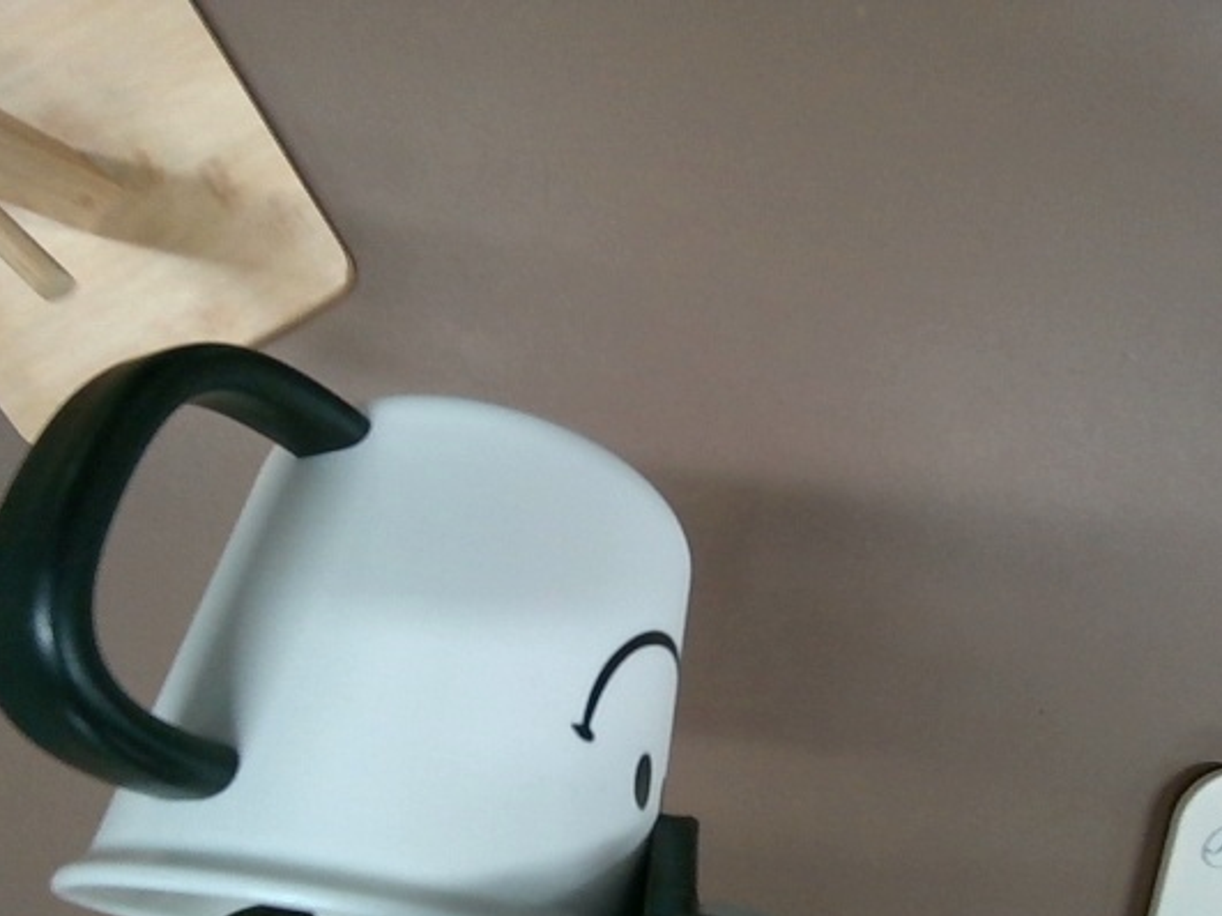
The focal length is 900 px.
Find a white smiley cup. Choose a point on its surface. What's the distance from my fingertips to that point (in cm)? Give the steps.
Where the fingertips would meet: pixel (632, 899), depth ~ 16.4 cm
White smiley cup: pixel (408, 726), depth ~ 11.8 cm
Forward = object depth - fingertip depth = 11.8 - 16.4 = -4.6 cm
Right of the fingertips ~ -2.7 cm
Down from the fingertips ~ -4.1 cm
Total distance = sqrt(forward**2 + right**2 + down**2) = sqrt((-4.6)**2 + (-2.7)**2 + (-4.1)**2) = 6.7 cm
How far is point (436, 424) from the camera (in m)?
0.139
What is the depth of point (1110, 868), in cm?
49.7
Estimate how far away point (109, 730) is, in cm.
9.5
